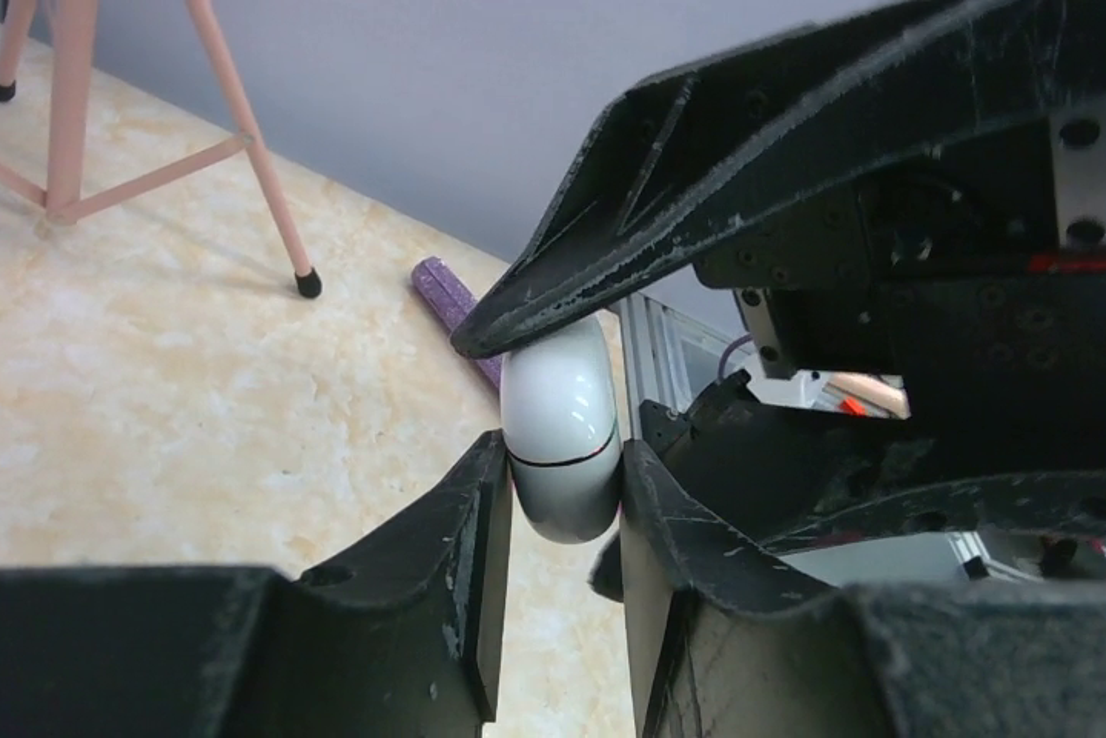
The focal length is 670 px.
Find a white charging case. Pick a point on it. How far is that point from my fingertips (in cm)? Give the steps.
Where the fingertips would meet: pixel (562, 455), depth ≈ 14.9 cm
White charging case: pixel (561, 415), depth ≈ 12.2 cm
Forward = object depth − fingertip depth = 12.2 − 14.9 = -2.7 cm
Right of the fingertips ≈ 0.0 cm
Down from the fingertips ≈ -1.1 cm
Total distance = √(forward² + right² + down²) = √((-2.7)² + 0.0² + (-1.1)²) = 2.9 cm
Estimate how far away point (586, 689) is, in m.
0.469
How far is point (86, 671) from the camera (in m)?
0.031
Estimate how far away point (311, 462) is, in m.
0.476
